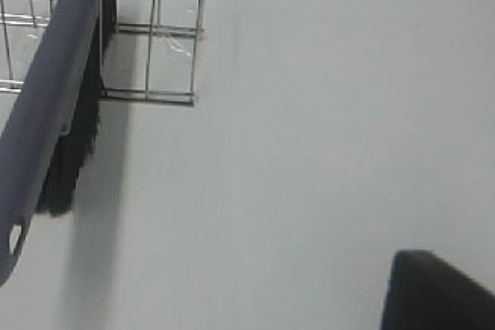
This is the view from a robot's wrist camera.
- fingertip-to-brush @ (x=40, y=133) distance: 0.302 m
